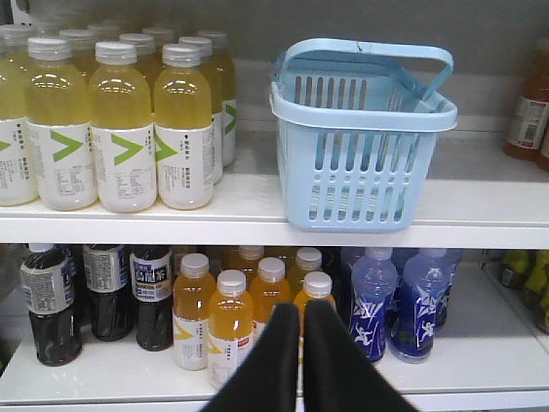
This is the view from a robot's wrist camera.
Measure the sideways offset of the basket at 361,122 from the jaws.
Options: left by 6.7 centimetres | right by 6.7 centimetres
right by 6.7 centimetres
